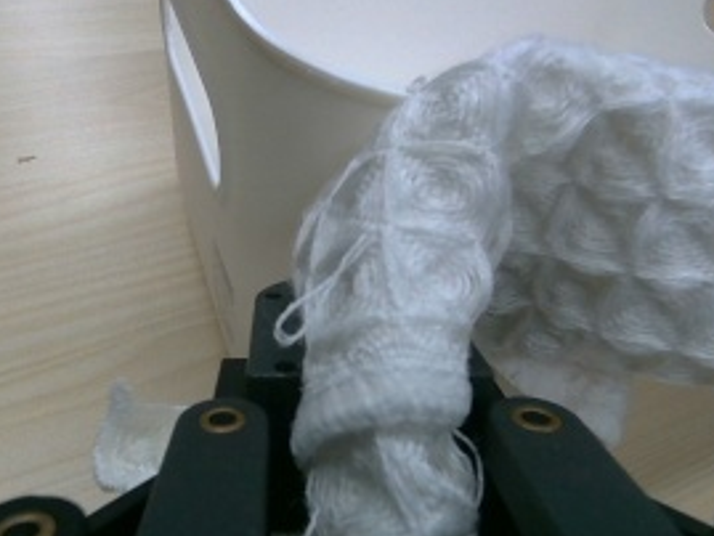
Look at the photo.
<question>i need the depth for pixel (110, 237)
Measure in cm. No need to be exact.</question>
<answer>25</answer>
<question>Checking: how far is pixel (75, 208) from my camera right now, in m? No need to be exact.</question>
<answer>0.26</answer>
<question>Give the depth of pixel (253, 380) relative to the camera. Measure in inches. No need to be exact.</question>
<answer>3</answer>
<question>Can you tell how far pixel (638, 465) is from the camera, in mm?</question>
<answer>235</answer>
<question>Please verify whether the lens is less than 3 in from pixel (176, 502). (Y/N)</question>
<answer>Y.</answer>
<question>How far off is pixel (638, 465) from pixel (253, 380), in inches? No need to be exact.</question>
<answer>8</answer>
